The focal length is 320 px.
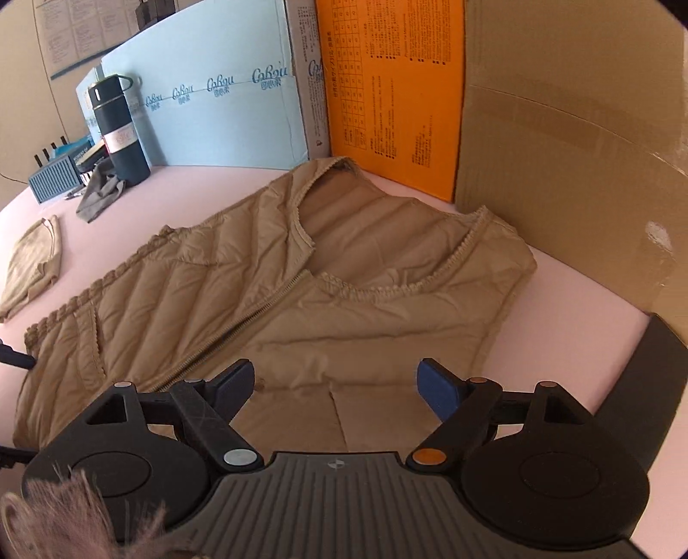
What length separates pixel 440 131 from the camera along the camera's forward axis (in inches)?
11.43

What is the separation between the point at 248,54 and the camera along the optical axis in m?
0.32

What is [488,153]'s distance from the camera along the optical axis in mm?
254

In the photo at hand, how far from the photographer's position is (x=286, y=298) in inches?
9.17

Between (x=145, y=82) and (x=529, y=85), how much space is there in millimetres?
568

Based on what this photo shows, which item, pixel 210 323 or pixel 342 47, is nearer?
pixel 210 323

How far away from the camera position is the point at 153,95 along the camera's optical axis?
16.62 inches

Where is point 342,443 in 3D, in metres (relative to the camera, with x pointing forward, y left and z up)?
(0.155, -0.005, -0.082)

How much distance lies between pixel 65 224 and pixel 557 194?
75.7 centimetres

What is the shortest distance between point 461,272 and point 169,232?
0.29 m

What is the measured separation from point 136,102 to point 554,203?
65.9 centimetres

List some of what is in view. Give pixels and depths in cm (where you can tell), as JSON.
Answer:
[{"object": "cardboard box", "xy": [572, 164], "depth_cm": 19.5}, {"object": "grey cloth", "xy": [99, 194], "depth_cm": 48.1}, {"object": "orange box", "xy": [391, 95], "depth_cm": 30.5}, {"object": "folded beige garment", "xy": [32, 267]}, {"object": "vest", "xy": [267, 310], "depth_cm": 22.7}, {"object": "dark flask", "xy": [118, 138], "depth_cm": 43.5}]

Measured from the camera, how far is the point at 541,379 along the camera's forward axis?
0.604 feet

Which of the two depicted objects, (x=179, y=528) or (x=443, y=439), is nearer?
(x=179, y=528)

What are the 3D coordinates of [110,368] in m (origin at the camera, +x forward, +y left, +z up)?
(0.199, 0.172, -0.062)

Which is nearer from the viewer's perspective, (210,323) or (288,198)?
(210,323)

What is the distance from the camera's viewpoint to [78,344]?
8.63 inches

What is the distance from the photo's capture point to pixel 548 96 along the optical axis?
176 millimetres
